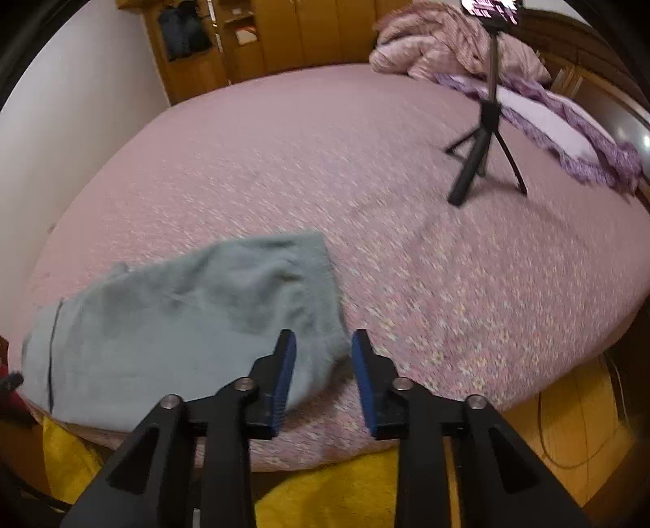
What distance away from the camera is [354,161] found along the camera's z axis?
0.37 m

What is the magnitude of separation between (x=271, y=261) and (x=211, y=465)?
20.5 cm

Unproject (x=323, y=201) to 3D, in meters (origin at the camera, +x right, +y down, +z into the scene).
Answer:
(-0.005, -0.099, 0.315)

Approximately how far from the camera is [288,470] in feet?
0.55

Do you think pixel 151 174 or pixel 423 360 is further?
pixel 151 174

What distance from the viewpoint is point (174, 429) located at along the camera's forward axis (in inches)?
2.28

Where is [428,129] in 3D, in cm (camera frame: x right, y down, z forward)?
(21.6, -32.1, 44.9)

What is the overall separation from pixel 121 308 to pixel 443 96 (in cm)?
96.0

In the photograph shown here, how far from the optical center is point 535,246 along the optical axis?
0.803 feet

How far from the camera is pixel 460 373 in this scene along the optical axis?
0.598 ft

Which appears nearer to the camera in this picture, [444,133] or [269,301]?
[269,301]

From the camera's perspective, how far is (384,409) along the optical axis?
7.5 cm

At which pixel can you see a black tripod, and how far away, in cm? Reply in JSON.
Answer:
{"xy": [483, 146], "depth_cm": 26.1}

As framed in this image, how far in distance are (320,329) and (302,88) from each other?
36.76 inches

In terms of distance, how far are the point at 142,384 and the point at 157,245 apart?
21.0 centimetres

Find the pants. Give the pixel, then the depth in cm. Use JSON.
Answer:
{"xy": [183, 325], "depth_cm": 21.6}

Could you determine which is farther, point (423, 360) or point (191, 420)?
point (423, 360)

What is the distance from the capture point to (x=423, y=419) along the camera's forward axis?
0.216ft

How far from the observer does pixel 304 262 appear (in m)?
0.24
